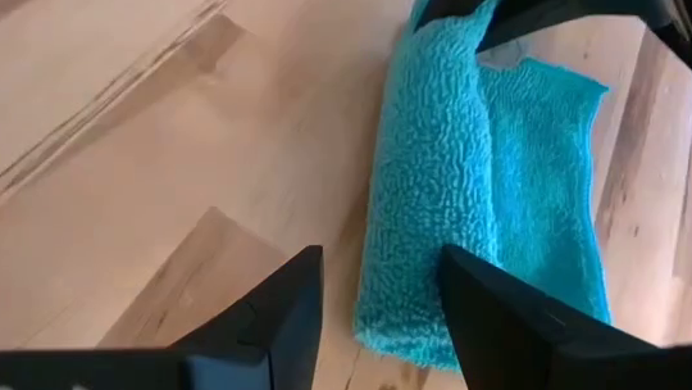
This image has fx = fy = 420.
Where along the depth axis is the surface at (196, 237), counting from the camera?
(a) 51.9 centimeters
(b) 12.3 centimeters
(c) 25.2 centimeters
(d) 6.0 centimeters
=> (b)
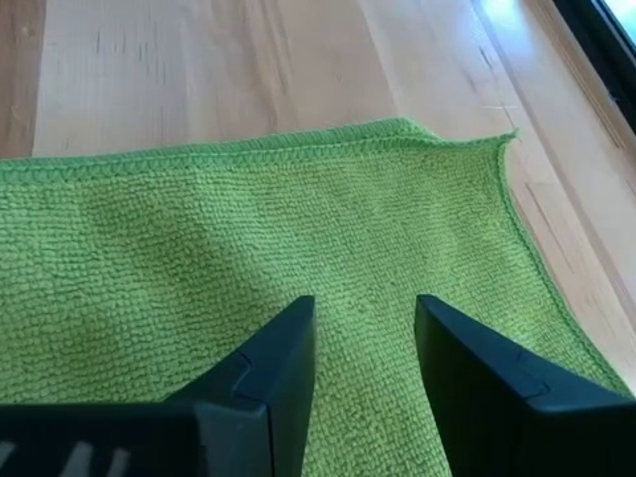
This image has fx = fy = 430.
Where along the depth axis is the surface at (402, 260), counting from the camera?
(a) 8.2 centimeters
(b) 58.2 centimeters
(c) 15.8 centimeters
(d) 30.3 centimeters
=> (c)
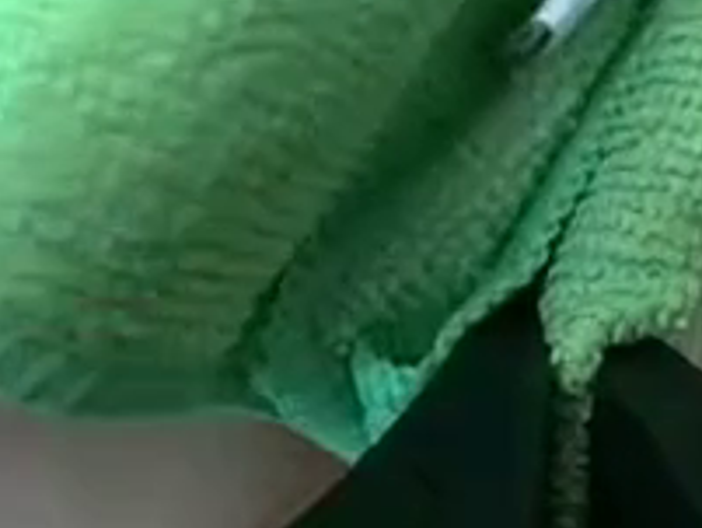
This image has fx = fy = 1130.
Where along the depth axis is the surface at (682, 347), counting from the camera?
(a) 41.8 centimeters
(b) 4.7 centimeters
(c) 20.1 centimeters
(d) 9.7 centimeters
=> (d)
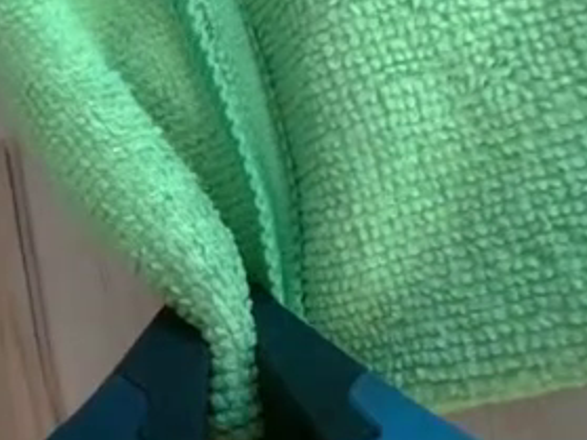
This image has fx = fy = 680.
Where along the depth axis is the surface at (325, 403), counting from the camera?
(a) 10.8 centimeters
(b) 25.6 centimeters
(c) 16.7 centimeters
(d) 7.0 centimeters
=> (d)
